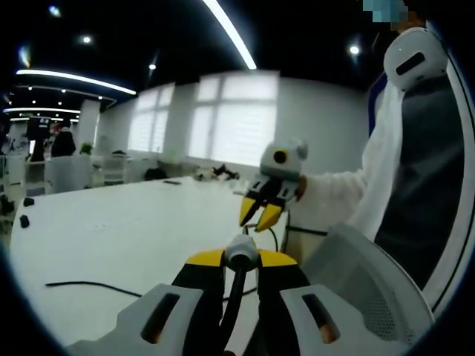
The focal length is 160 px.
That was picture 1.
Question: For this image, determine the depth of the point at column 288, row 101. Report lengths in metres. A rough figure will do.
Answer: 2.2

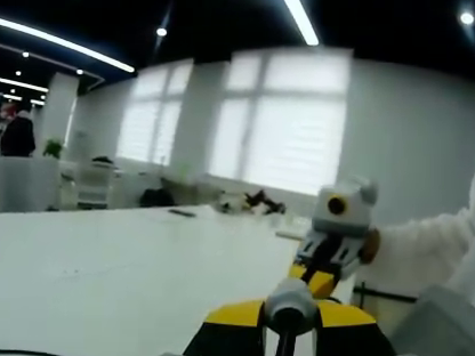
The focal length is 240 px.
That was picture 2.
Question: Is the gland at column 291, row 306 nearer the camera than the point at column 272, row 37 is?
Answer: yes

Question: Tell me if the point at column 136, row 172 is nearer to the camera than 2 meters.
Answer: no

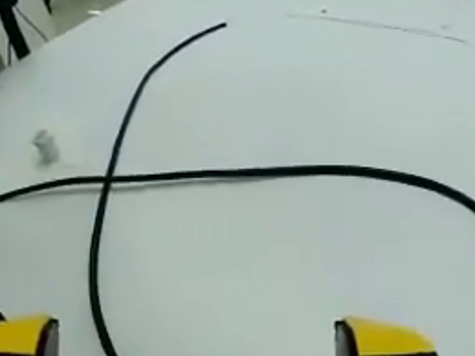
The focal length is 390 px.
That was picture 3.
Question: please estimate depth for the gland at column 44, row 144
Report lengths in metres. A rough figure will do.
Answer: 0.4

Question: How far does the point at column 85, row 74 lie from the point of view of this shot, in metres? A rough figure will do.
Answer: 0.5

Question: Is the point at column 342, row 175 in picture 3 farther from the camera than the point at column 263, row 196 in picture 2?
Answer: no

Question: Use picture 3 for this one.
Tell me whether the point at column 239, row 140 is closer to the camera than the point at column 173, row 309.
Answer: no

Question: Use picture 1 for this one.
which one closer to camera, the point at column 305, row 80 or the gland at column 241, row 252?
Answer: gland at column 241, row 252

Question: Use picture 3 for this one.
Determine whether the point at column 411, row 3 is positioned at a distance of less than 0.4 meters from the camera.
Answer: no

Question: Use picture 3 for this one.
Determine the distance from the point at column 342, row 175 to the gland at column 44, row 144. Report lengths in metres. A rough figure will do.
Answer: 0.3

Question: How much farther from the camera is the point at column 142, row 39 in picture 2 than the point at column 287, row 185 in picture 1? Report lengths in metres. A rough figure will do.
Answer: 3.1

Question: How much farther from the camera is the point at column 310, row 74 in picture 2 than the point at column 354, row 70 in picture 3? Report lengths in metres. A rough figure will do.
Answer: 2.1

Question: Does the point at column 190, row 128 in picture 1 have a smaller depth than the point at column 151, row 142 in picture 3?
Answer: no

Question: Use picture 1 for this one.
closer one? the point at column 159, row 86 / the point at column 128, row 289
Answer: point at column 128, row 289

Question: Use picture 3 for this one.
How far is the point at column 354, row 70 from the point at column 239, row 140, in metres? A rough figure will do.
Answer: 0.2

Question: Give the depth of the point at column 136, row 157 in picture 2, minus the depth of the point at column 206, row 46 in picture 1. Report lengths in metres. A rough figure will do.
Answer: 1.8

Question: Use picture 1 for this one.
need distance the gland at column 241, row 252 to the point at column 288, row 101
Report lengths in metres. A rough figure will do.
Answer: 2.6

